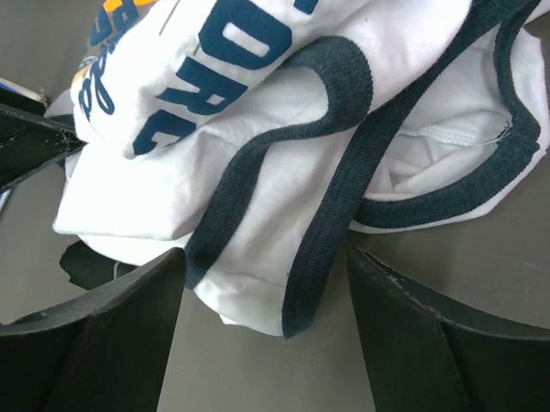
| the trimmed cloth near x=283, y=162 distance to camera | 14.1 centimeters |
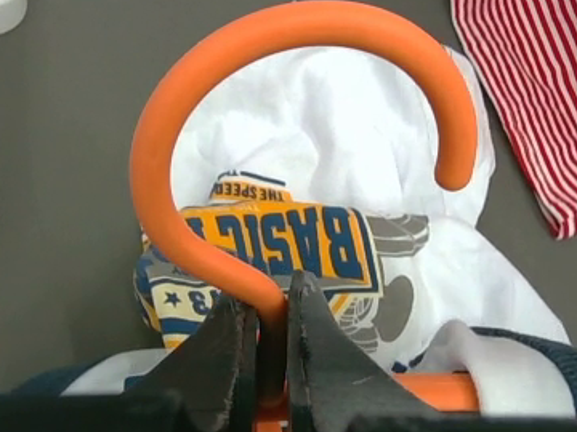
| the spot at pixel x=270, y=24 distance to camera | 9.0 centimeters |
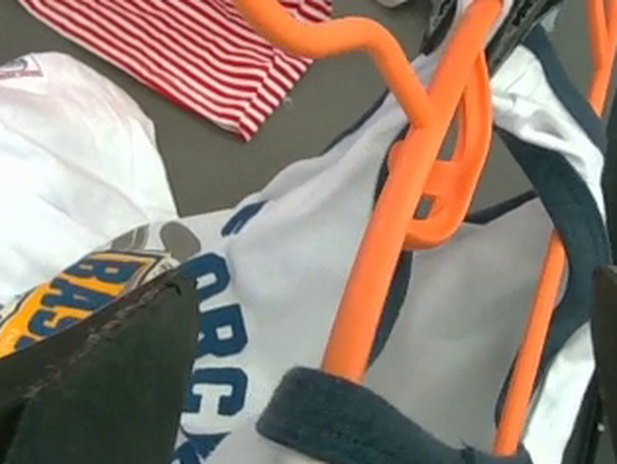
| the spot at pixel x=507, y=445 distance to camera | 20.9 centimeters |
